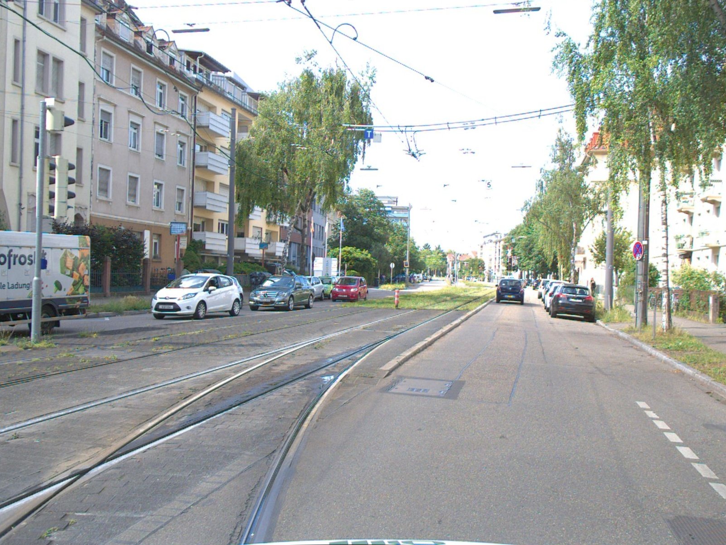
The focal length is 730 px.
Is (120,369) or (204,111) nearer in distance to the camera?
(120,369)

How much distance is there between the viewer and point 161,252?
162 feet

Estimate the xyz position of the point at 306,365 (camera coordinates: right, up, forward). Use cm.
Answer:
(-93, -144, 1192)

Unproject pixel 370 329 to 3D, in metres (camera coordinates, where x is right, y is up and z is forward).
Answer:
(0.21, -1.45, 19.43)

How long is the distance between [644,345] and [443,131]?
11.0m

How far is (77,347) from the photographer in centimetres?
1355

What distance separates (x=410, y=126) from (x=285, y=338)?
11924 mm

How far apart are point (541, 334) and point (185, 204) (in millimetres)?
37186

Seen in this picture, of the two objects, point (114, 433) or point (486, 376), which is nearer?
point (114, 433)

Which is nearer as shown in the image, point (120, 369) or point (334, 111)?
point (120, 369)

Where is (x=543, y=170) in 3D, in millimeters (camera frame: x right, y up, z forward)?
(14927, 8088, 60898)

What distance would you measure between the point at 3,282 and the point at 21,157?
1990 centimetres

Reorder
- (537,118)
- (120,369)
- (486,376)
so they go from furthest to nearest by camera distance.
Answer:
(537,118)
(486,376)
(120,369)

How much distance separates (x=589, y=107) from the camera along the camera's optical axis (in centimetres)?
1966

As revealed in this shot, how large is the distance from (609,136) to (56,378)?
603 inches

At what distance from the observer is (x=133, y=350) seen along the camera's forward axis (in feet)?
43.9

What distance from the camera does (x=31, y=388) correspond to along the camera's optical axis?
8.69 m

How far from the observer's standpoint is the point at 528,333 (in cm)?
2133

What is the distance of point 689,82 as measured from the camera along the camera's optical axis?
44.1 ft

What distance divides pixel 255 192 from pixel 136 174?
28.3ft

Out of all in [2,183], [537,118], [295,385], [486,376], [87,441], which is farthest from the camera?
[2,183]

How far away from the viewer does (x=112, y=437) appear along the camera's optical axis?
6.47 meters

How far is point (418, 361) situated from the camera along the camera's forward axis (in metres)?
12.9
